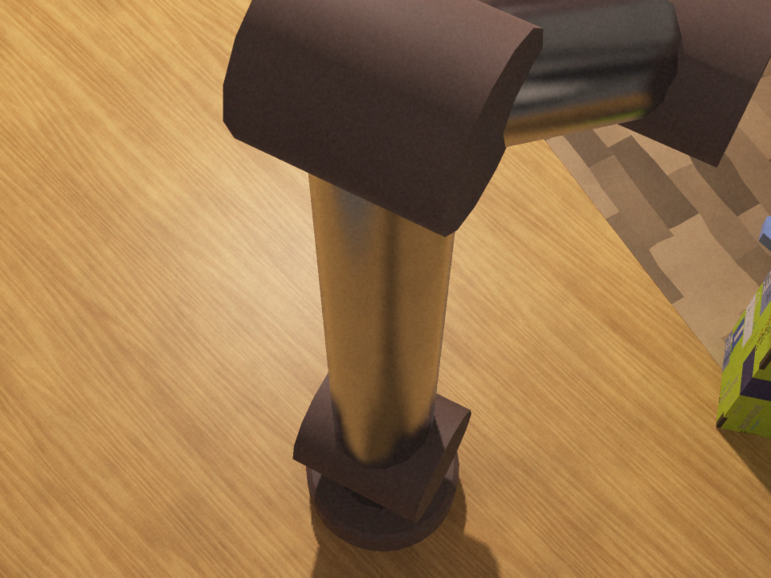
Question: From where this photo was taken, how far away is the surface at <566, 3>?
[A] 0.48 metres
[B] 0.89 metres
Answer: A

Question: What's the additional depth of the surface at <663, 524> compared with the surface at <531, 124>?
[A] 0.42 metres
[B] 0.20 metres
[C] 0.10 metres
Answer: A

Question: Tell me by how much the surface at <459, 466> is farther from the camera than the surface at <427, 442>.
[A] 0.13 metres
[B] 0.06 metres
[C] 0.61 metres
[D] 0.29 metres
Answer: A

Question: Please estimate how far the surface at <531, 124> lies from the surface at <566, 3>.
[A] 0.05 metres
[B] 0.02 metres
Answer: A

